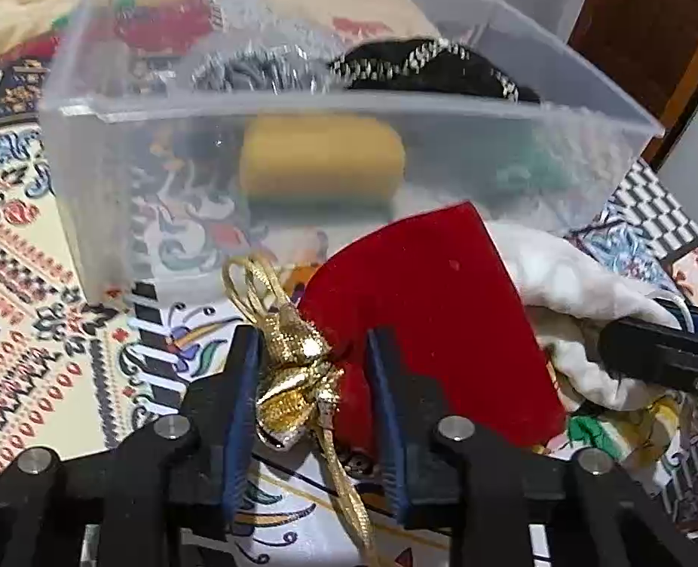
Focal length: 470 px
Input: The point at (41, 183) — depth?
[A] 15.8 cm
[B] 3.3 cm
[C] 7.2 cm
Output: A
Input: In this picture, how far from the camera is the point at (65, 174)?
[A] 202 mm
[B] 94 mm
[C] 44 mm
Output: B
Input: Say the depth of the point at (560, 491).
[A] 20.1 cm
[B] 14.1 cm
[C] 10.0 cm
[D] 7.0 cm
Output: D
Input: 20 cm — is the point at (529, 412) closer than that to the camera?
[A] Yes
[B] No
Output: A
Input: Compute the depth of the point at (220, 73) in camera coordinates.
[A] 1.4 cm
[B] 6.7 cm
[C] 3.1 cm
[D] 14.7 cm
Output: D
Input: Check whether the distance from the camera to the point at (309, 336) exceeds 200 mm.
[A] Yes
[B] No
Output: B
